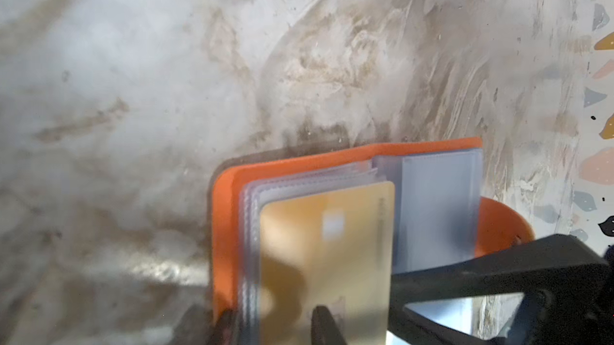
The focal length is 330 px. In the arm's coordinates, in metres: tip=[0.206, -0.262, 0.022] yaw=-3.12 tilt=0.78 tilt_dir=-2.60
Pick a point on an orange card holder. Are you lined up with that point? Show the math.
Orange card holder: pixel (223, 231)
Going straight down, the gripper lands at: (267, 329)
Error right in the image ~ -0.009 m
Error up in the image ~ 0.027 m
Image right, in the arm's axes = (cos(yaw), sin(yaw)) = (cos(-3.12), sin(-3.12)) = (-1.000, -0.022)
Image up, in the arm's axes = (-sin(yaw), cos(yaw)) = (0.022, -1.000)
Move = error right * image right + error up * image up = -0.009 * (-1.000, -0.022) + 0.027 * (0.022, -1.000) = (0.010, -0.027) m
New position = tip + move = (0.206, -0.262) + (0.010, -0.027) = (0.216, -0.289) m
Length of the move = sqrt(0.010**2 + (-0.027)**2) = 0.029 m
Lined up (within 0.02 m)? 0.029 >= 0.02, so no
